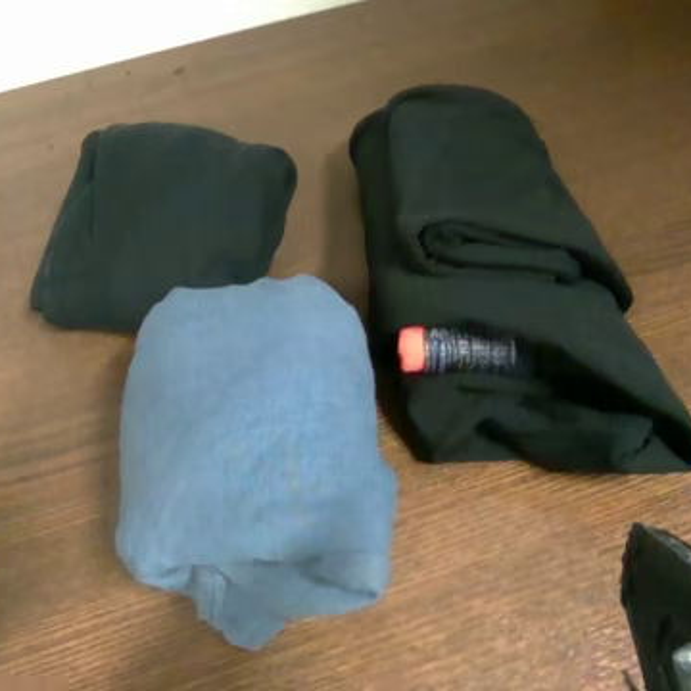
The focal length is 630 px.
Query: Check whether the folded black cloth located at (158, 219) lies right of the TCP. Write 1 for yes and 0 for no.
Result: 0
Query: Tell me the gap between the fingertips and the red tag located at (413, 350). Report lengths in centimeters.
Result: About 16.3 cm.
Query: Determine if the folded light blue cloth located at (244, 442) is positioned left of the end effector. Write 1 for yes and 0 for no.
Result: 1
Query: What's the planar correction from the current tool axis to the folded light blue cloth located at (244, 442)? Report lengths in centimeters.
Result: Move the gripper 1.1 cm to the left and 3.7 cm down.
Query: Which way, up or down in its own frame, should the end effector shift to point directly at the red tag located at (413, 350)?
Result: To aim directly at the red tag located at (413, 350), the end effector must shift, in its own frame, down.
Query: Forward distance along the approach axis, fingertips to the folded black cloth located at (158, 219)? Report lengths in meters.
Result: 0.224 m in the pointing direction.
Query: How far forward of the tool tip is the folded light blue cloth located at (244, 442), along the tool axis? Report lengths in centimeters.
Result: Around 9.1 cm to go.
